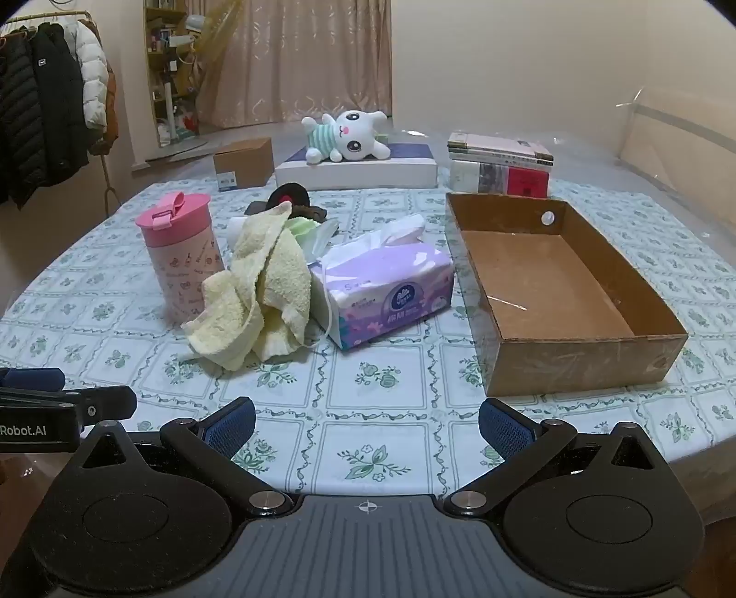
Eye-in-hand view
Question: Can the camera see the crumpled pale-yellow terry towel right now?
Answer: yes

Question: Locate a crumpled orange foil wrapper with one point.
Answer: I can't spot any crumpled orange foil wrapper.

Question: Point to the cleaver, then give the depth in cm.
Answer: I can't find the cleaver in this picture.

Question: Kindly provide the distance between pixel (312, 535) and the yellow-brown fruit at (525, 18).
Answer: The camera can't see the yellow-brown fruit from here.

Question: Where in the image do you see a small cardboard carton, and how far from the camera (in cm)?
Answer: (244, 163), 73.1 centimetres

Question: Depth order question: does pixel (347, 475) come after the pink lidded plastic tumbler going away from the camera?
Answer: no

